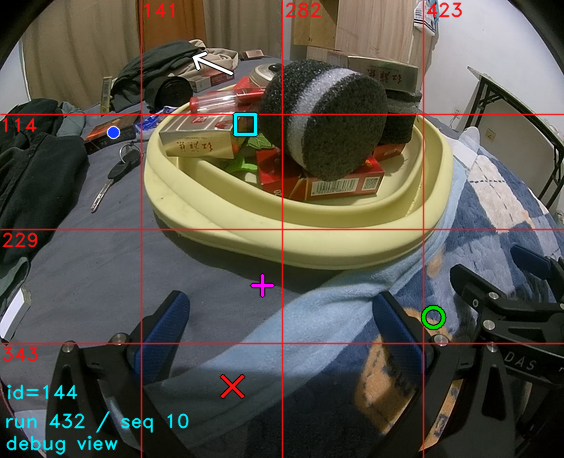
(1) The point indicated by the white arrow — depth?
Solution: Roughly 296 millimeters
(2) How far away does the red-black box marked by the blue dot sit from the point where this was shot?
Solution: Roughly 200 millimeters
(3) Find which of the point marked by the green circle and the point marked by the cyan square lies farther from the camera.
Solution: The point marked by the cyan square
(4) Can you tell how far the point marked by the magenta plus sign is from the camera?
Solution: Roughly 106 millimeters
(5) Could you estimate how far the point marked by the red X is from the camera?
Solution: Roughly 68 millimeters
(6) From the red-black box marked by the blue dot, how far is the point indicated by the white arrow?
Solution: Roughly 236 millimeters
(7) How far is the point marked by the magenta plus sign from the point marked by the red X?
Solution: Roughly 52 millimeters
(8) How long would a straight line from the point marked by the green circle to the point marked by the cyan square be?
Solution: Roughly 169 millimeters
